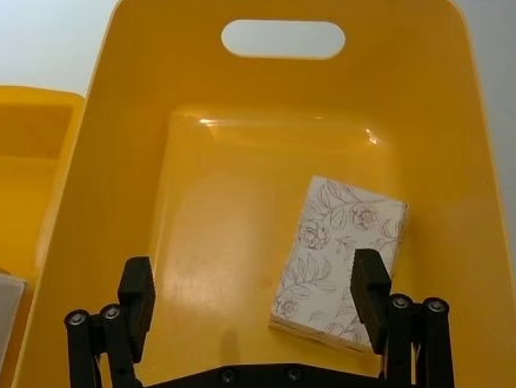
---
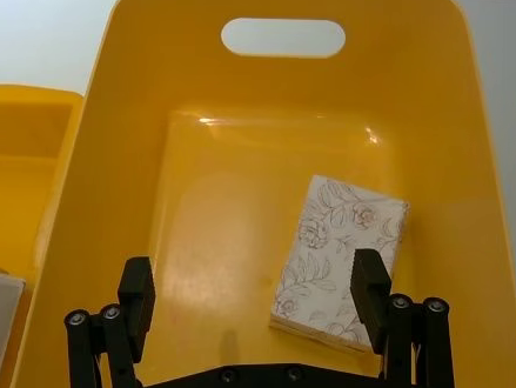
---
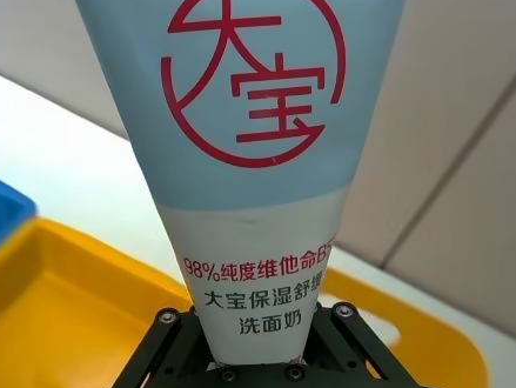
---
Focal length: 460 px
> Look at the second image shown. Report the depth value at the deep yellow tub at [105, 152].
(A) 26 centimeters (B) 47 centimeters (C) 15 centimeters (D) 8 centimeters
(A) 26 centimeters
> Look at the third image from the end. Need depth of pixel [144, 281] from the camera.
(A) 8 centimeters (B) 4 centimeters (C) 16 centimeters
(C) 16 centimeters
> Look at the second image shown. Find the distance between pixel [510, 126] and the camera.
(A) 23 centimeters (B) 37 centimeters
(B) 37 centimeters
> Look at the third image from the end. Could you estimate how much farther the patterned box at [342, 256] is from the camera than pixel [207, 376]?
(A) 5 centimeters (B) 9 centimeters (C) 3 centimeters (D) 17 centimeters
(D) 17 centimeters
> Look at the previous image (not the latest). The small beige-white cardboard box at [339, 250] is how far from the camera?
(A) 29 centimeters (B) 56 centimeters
(A) 29 centimeters
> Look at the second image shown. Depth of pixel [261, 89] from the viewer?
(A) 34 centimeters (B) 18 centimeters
(A) 34 centimeters
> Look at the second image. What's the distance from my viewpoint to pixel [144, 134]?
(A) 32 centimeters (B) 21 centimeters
(A) 32 centimeters
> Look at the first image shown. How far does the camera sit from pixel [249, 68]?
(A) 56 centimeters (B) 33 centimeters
(B) 33 centimeters
